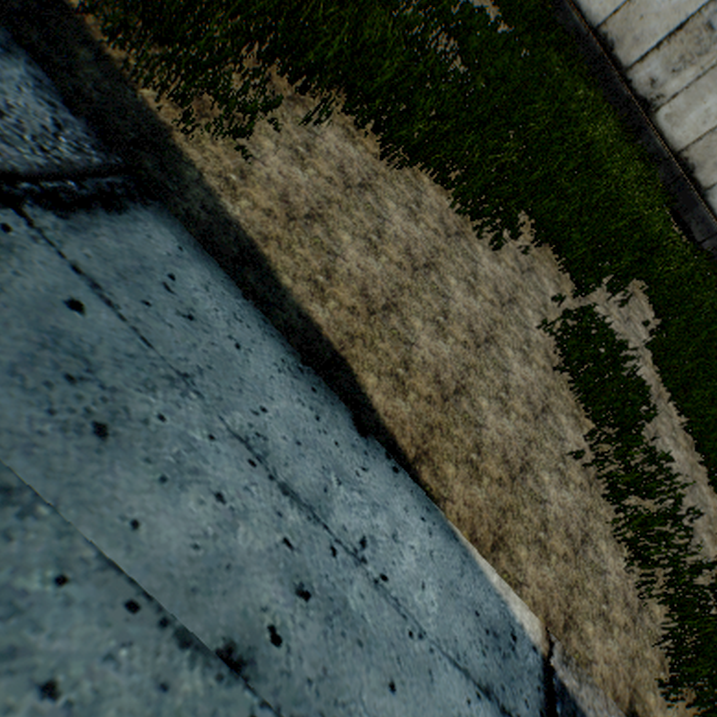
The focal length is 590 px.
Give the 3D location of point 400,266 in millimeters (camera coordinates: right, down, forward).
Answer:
(433, -877, 5677)

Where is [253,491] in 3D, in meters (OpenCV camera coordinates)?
(-0.52, 0.68, 3.09)

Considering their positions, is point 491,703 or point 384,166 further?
point 384,166

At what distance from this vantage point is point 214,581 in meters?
2.57

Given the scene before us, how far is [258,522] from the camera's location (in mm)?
2978

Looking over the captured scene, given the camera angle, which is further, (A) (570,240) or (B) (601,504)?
(A) (570,240)

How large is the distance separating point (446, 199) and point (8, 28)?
4.27m

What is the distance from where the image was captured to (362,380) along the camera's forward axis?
182 inches

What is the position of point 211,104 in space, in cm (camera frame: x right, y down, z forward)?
(-114, -203, 499)

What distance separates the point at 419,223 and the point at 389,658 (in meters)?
4.43

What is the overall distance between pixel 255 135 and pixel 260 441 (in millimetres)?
2951

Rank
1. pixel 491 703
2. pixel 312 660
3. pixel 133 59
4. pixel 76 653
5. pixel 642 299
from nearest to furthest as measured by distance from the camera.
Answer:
pixel 76 653 < pixel 312 660 < pixel 491 703 < pixel 133 59 < pixel 642 299

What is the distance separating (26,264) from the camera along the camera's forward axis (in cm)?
293

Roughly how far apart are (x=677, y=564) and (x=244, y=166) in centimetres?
615

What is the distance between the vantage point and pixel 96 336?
297 cm

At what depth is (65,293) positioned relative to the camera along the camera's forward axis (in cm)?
299

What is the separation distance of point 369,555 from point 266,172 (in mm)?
3214

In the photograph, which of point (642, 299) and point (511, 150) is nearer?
point (511, 150)

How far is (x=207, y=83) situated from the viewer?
190 inches

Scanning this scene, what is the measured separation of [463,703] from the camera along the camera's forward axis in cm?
327

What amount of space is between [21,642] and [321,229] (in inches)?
150

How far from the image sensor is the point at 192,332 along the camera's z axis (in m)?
3.54

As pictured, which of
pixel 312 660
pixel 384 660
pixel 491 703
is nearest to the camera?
pixel 312 660
